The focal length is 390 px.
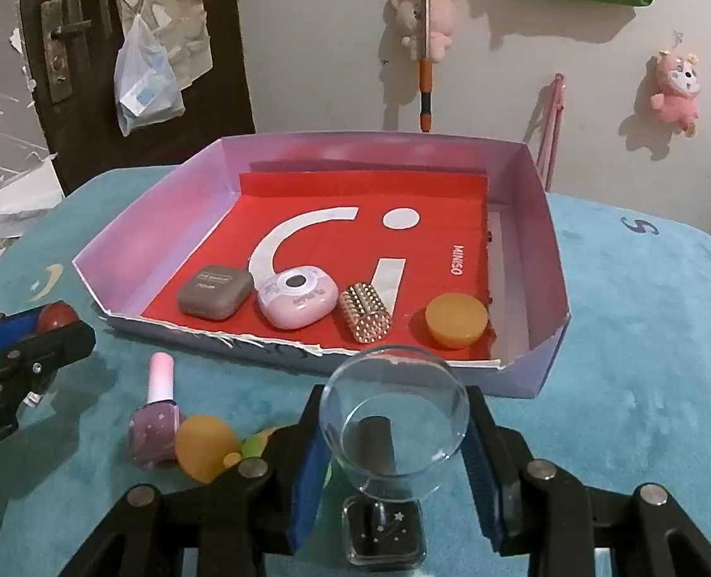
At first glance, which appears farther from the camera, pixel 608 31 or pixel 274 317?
pixel 608 31

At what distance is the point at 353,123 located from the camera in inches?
49.38

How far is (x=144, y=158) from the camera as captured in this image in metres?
0.937

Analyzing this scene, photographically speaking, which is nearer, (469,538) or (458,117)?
(469,538)

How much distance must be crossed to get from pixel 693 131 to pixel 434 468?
1253mm

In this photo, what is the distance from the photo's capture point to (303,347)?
0.193m

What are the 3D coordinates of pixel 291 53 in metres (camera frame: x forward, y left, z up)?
(1.143, 0.236, 0.803)

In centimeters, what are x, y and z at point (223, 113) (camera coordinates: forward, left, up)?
(121.1, 47.4, 61.1)

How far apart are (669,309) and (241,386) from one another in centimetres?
31.7

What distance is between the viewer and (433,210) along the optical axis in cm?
34.4

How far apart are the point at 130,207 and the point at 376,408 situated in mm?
286

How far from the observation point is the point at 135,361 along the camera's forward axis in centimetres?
24.7

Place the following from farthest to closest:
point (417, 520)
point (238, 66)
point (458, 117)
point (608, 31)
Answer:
point (238, 66) → point (458, 117) → point (608, 31) → point (417, 520)

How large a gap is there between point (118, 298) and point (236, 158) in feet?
0.651

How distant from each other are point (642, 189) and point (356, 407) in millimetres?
1339

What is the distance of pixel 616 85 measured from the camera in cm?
82.8

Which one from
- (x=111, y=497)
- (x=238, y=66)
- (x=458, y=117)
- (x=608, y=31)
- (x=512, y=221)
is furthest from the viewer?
(x=238, y=66)

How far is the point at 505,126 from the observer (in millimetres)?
1066

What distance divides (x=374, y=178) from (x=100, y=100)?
847 mm

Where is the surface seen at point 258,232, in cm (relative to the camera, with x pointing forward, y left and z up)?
(35.2, 9.1, 5.2)

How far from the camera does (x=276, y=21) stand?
42.45 inches

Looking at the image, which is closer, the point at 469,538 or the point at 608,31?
the point at 469,538

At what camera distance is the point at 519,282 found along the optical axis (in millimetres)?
266
